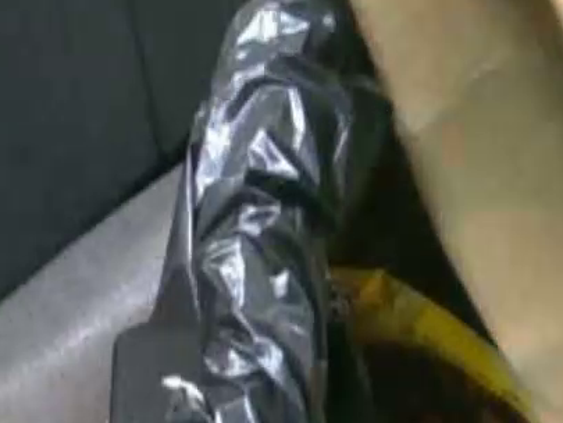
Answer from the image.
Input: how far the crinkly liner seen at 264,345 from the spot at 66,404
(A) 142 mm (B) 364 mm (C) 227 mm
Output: (C) 227 mm
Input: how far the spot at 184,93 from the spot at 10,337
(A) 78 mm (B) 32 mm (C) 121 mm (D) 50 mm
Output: (C) 121 mm
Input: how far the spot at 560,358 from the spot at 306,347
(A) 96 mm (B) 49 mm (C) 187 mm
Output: (B) 49 mm
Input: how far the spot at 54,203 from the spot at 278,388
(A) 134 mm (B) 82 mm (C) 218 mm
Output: (C) 218 mm
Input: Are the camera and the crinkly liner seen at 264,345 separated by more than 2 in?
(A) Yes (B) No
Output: (A) Yes
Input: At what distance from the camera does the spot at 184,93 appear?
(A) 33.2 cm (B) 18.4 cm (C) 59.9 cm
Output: (A) 33.2 cm
